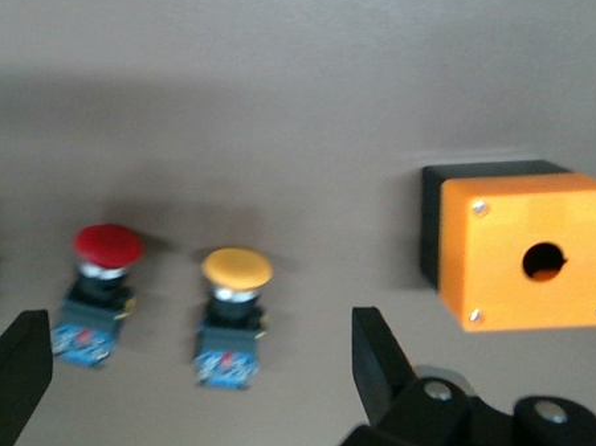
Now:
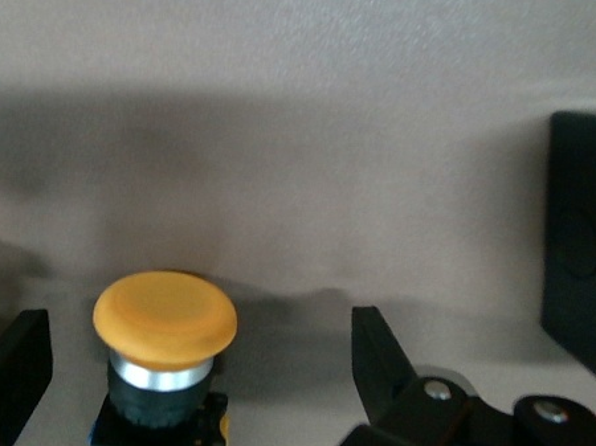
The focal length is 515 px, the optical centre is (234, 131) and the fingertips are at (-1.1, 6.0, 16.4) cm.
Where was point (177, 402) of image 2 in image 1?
[242, 308]
